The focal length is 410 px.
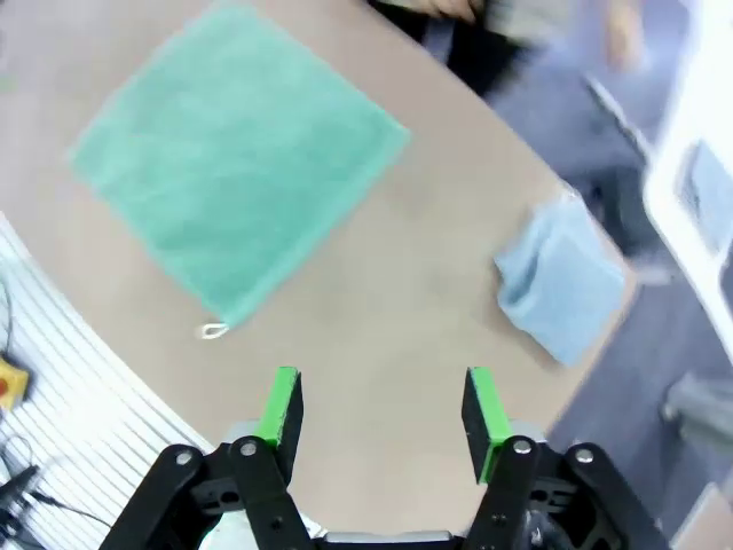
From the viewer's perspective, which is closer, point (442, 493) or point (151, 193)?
point (151, 193)

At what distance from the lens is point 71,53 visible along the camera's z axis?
442 mm

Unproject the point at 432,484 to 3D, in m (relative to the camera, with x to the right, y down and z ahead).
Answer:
(0.086, 0.275, 0.517)

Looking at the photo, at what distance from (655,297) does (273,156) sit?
1921mm

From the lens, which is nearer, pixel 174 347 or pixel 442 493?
pixel 174 347

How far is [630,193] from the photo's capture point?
1125mm

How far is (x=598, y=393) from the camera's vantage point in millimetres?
1590

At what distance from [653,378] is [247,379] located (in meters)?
1.966

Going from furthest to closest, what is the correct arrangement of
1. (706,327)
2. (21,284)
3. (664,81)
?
(706,327), (664,81), (21,284)

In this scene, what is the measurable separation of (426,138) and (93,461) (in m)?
0.747

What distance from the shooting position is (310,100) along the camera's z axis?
0.505 metres

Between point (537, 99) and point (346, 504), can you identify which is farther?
point (537, 99)

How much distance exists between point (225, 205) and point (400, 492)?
43.5 cm

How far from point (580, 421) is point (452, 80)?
5.157 feet

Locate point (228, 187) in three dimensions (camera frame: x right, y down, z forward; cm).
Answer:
(-17.3, -11.7, 48.4)

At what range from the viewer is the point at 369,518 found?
49.9 cm

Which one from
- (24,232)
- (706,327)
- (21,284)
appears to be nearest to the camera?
(24,232)

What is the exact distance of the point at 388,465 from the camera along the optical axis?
19.96 inches

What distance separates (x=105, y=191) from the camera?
0.454 m

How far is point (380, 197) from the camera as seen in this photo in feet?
1.700

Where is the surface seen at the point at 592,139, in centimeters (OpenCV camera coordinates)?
(99.5, -63.5, 158.9)

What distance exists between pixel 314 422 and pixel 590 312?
0.408 meters

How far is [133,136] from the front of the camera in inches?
18.18
